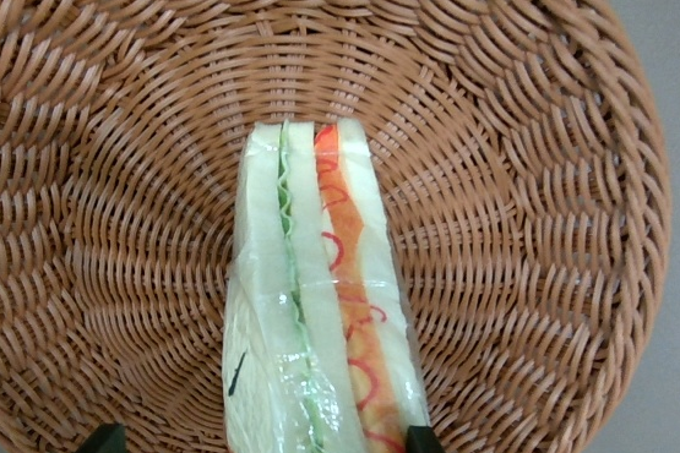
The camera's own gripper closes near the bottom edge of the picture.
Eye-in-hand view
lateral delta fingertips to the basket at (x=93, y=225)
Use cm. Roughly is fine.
9 centimetres to the left
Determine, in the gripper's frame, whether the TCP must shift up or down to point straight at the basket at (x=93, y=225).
up
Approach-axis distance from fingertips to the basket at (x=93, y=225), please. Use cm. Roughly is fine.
7 centimetres
